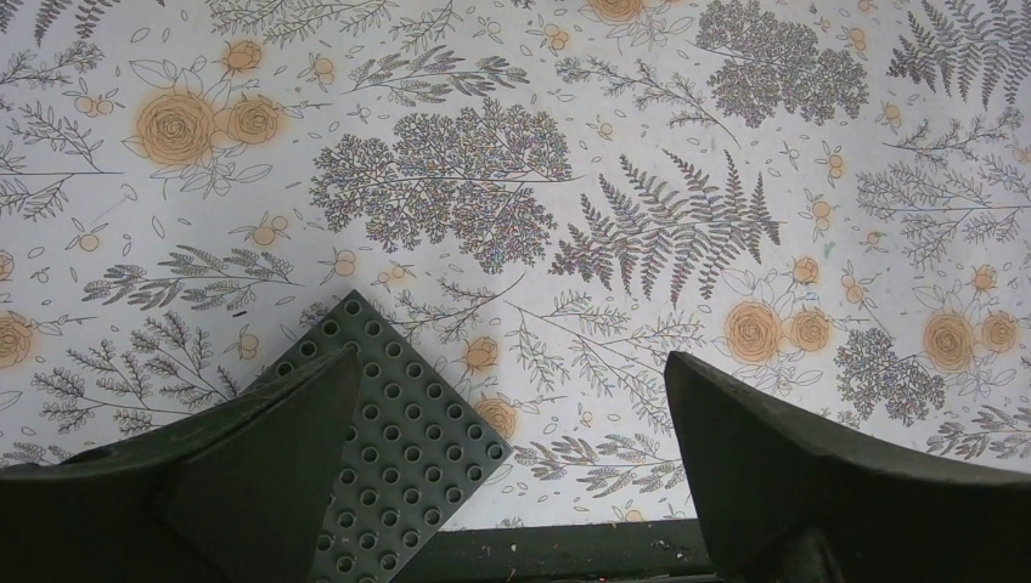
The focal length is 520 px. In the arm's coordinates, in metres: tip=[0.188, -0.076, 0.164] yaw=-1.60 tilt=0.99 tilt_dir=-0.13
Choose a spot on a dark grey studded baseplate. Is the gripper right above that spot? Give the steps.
Dark grey studded baseplate: at (423, 450)
Going straight down, the gripper lands at: (471, 357)
Gap right in the image ≈ -0.027 m
Gap up in the image ≈ -0.051 m
Image right, in the arm's axes = (cos(yaw), sin(yaw)) = (cos(-1.60), sin(-1.60)) = (-0.029, -1.000)
Image up, in the arm's axes = (-sin(yaw), cos(yaw)) = (1.000, -0.029)
Move = gap right × image right + gap up × image up = -0.027 × (-0.029, -1.000) + (-0.051) × (1.000, -0.029) = (-0.050, 0.028) m
Goal = tip + move = (0.188, -0.076) + (-0.050, 0.028) = (0.138, -0.048) m
Length of the move = √((-0.050)² + 0.028²) = 0.057 m
Lined up (within 0.02 m)? 0.057 ≥ 0.02, so no
